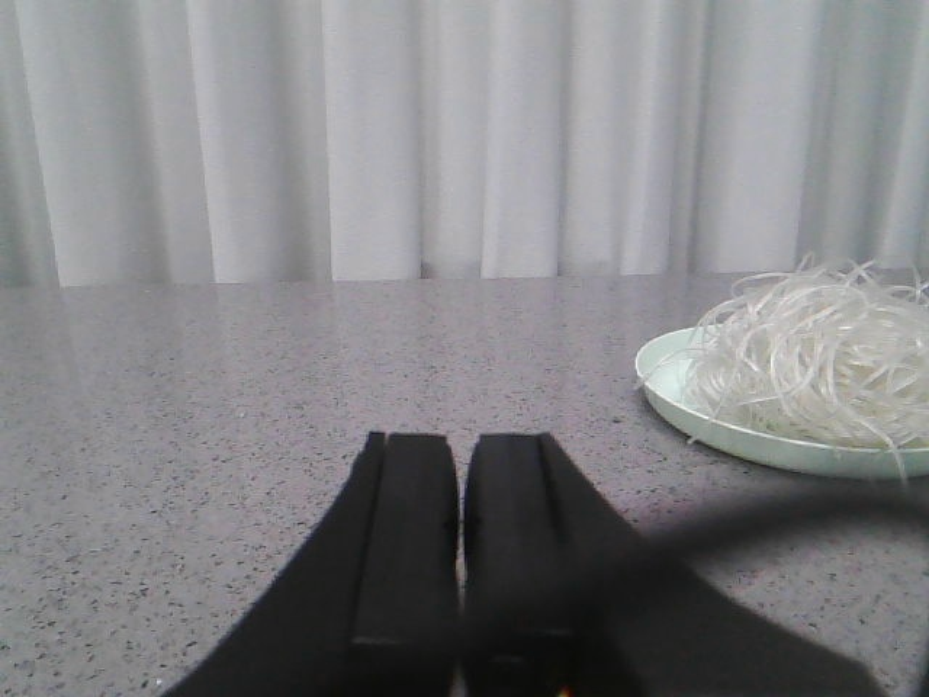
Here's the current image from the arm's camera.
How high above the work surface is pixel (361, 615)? 12.3 centimeters.
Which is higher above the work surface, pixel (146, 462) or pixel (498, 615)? Pixel (498, 615).
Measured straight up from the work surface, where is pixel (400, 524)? 12.3 centimeters.
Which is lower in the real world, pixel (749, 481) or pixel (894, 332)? Pixel (749, 481).
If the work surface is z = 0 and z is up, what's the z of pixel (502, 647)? 11.8 centimeters.
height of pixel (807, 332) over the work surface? 6.5 centimeters.
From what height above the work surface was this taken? 17.0 centimeters.
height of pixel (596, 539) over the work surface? 12.2 centimeters.
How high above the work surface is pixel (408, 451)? 12.2 centimeters.
